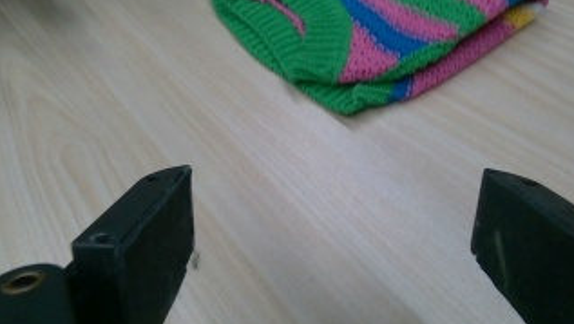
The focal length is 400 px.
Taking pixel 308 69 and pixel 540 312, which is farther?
pixel 308 69

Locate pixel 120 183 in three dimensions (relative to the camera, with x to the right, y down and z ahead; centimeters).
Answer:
(-7.6, 1.0, 18.1)

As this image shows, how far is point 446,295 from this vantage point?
13.3 centimetres

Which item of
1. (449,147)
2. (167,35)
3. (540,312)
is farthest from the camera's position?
(167,35)

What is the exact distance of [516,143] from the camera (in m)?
0.162

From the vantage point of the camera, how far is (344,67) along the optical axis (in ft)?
0.599

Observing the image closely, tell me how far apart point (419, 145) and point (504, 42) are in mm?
81

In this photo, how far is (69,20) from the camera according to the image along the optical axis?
0.268 meters

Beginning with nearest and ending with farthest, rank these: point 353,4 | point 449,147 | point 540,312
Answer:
point 540,312, point 449,147, point 353,4

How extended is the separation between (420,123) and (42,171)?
18.1 centimetres

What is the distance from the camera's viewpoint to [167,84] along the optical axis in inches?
8.49

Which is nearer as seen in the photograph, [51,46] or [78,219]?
[78,219]

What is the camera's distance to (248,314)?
5.49 inches

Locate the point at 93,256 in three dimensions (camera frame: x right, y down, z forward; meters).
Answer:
(-0.031, 0.015, 0.063)

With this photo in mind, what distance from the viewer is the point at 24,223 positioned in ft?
0.578

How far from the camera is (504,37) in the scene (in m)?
0.192

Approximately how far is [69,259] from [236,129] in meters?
0.089

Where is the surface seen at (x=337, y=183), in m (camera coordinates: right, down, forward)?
(0.021, 0.009, 0.164)

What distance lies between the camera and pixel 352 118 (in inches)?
7.21

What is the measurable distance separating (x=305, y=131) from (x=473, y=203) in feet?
0.255

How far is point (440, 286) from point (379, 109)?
8.4 cm

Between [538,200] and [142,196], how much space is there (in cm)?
7.9

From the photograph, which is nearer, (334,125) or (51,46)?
(334,125)
